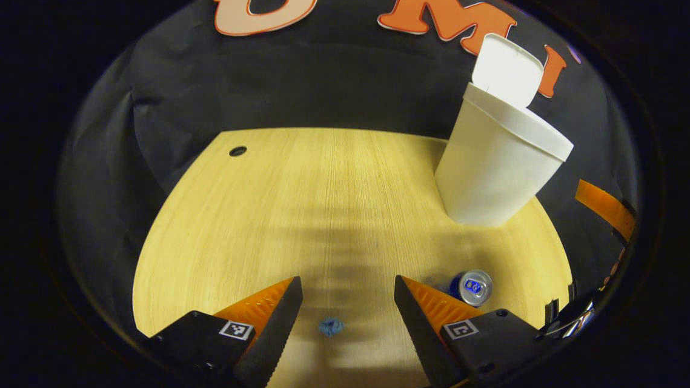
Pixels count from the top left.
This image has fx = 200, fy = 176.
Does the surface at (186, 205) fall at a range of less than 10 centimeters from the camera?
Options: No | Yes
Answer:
No
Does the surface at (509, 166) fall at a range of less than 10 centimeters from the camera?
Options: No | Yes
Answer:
No
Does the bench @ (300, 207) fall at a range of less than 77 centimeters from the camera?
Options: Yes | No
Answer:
Yes
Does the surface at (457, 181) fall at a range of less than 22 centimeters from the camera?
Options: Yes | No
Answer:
No
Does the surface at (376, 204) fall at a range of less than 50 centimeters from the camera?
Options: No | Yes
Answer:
Yes
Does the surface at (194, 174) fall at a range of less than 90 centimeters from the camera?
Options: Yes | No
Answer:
Yes
